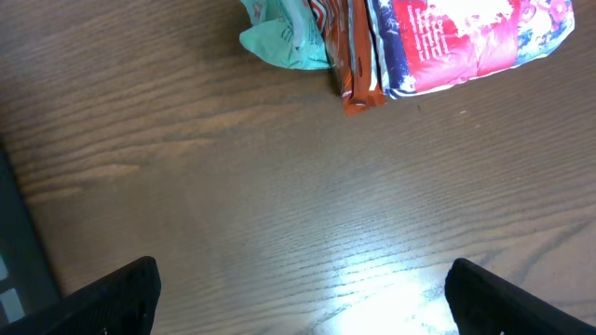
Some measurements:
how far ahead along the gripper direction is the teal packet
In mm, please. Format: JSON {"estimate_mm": 173}
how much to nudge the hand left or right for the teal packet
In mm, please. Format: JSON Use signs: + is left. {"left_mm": 12}
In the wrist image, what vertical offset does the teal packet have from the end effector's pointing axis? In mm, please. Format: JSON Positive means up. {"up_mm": 60}
